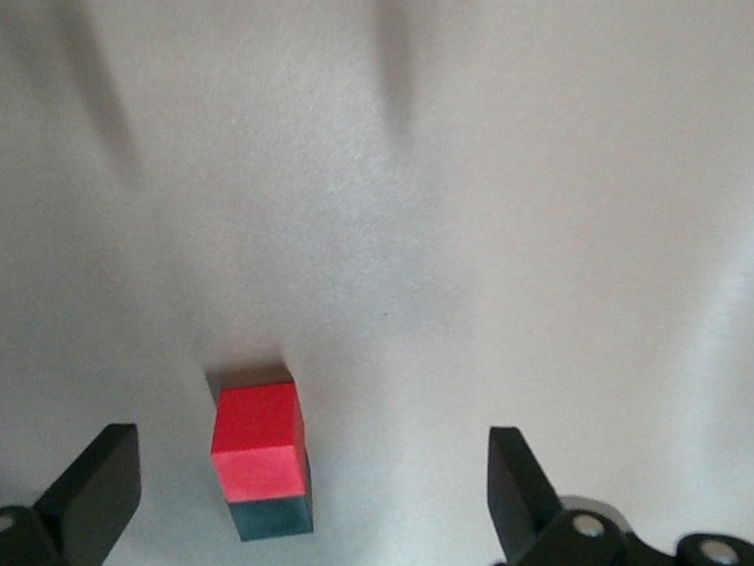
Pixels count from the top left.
Q1. Follow the gripper's pointing line: does it get within 5 cm of the red cube at (260, 436)?
A1. yes

Q2. Estimate how much forward motion is left before the fingertips draw even with the red cube at (260, 436). No need to be exact.
A2. ~6 cm

